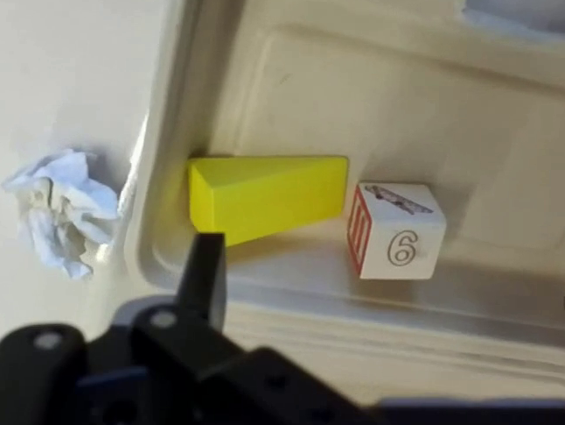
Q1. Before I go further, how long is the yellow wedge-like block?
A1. About 64 millimeters

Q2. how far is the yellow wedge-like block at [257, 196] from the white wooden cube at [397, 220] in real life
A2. About 54 millimeters

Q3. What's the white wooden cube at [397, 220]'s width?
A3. About 40 millimeters

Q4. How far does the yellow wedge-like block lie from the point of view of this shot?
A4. About 248 millimeters

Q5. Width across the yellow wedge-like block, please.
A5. About 32 millimeters

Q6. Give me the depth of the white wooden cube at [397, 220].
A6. About 245 millimeters

